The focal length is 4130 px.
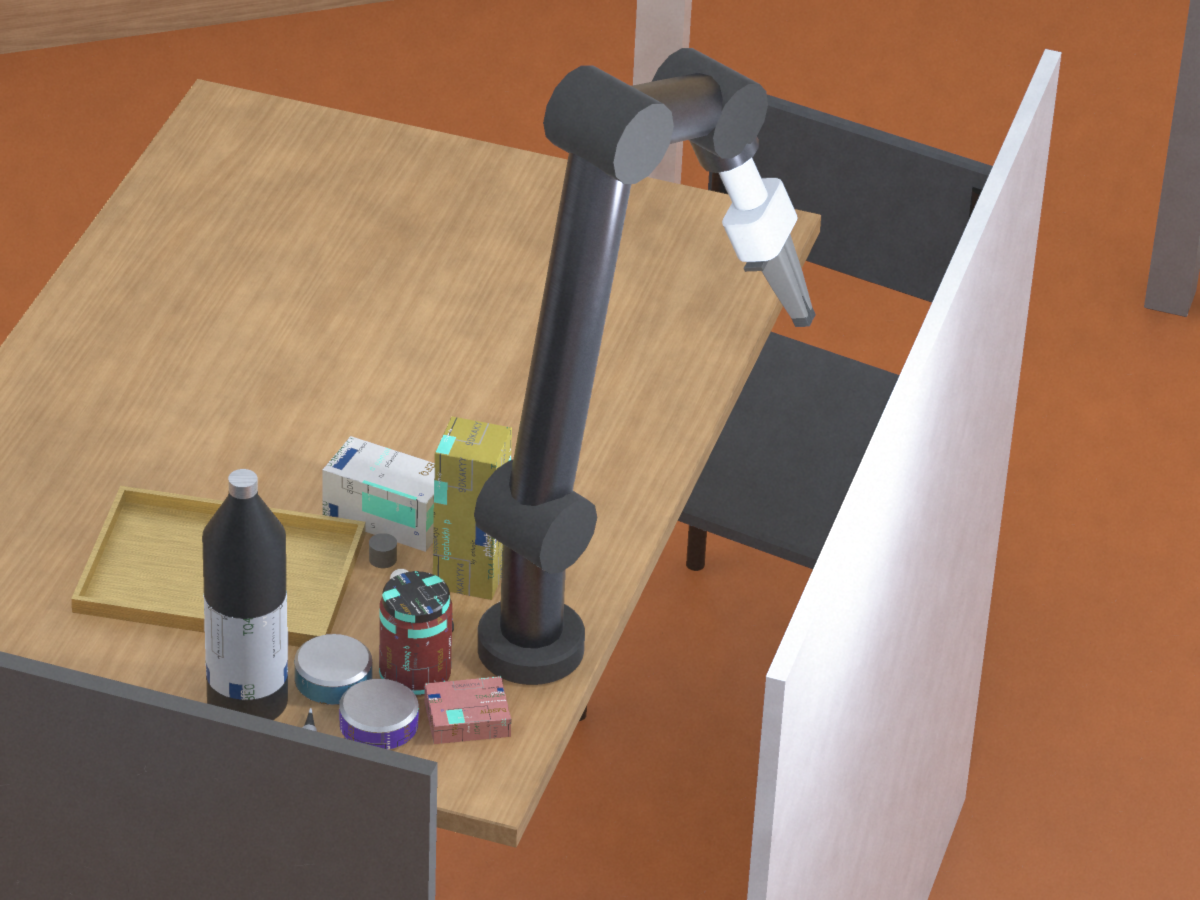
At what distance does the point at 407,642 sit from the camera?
4448 millimetres

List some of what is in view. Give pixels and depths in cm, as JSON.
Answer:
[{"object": "can", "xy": [379, 713], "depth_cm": 442.6}, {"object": "cylinder", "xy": [382, 550], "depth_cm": 465.2}]

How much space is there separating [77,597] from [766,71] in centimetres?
287.1

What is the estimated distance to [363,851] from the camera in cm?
398.4

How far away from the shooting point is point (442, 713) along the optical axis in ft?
14.571

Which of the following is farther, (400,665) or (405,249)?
(405,249)

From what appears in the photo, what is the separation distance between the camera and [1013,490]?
20.703ft

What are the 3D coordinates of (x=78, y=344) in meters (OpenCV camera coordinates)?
(-0.628, -0.127, 4.968)

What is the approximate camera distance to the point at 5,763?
13.356 ft

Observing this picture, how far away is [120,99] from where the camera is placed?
704.3 cm

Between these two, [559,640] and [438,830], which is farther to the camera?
[438,830]

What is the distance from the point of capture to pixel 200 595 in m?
4.614

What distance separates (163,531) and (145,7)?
2633 mm

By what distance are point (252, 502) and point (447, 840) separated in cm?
146.1

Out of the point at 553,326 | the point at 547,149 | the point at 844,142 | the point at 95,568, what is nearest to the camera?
the point at 553,326

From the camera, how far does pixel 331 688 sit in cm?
446.4

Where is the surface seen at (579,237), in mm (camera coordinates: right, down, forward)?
(-21, -218, 4234)

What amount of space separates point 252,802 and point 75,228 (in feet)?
9.483
